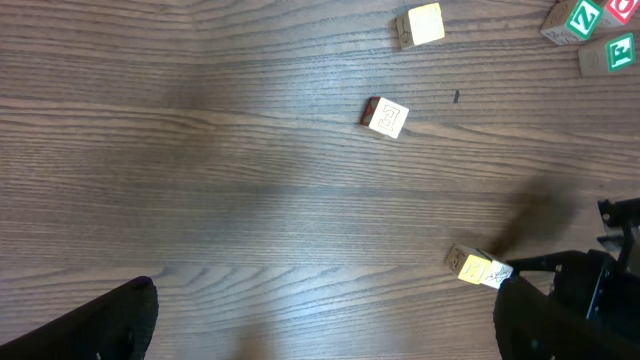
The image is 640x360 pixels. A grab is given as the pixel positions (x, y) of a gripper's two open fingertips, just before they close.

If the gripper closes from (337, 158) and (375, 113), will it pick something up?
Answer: No

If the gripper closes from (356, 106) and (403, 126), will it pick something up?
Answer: Yes

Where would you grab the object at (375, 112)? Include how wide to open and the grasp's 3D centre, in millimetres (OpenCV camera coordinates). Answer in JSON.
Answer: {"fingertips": [[374, 139], [387, 93]], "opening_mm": 47, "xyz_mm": [59, -64, 322]}

